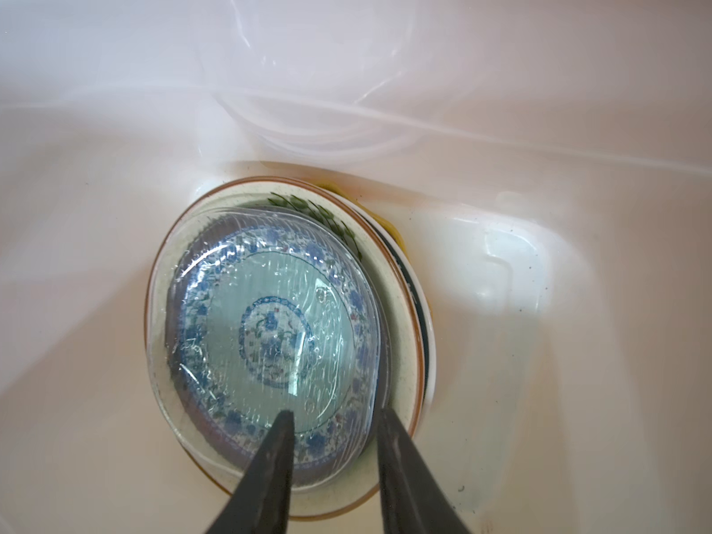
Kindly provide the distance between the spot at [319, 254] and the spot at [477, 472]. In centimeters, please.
They're about 17.0 centimeters apart.
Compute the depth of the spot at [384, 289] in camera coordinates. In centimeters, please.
About 13.8 centimeters from the camera.
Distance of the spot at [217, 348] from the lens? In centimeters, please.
17.1 centimeters or so.
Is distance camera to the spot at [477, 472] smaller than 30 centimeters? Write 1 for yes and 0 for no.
1
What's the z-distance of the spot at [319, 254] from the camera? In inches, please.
Maybe 5.7 inches.
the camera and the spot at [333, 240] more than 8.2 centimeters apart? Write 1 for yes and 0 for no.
1
